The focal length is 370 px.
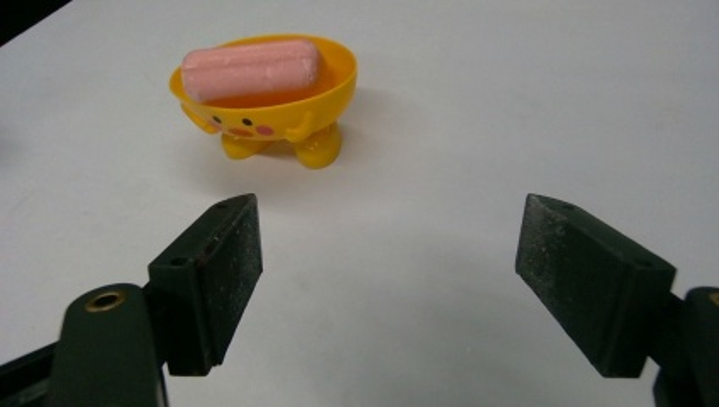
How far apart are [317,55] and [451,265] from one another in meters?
0.130

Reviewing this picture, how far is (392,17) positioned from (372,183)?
199 mm

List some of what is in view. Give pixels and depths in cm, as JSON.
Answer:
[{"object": "bowl", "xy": [290, 105], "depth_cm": 19.2}, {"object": "pink bar", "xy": [248, 70], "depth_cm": 19.4}]

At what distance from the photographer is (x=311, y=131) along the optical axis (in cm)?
21.1

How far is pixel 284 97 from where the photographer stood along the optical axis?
0.658ft

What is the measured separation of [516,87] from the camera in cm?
25.0

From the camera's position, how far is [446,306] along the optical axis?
171 mm

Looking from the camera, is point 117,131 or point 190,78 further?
point 117,131

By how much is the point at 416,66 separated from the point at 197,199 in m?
0.188

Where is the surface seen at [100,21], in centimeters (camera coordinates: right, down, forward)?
(-33.8, -23.8, 47.9)

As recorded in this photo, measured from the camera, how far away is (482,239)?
7.39 inches

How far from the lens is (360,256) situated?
195 millimetres

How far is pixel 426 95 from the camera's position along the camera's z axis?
0.263m

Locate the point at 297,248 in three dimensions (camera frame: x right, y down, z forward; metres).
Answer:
(-0.034, 0.025, 0.206)

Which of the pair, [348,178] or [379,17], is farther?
[379,17]

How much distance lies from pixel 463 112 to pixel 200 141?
195 mm

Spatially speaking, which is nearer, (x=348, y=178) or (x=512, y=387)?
(x=512, y=387)

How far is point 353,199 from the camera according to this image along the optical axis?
0.718 ft
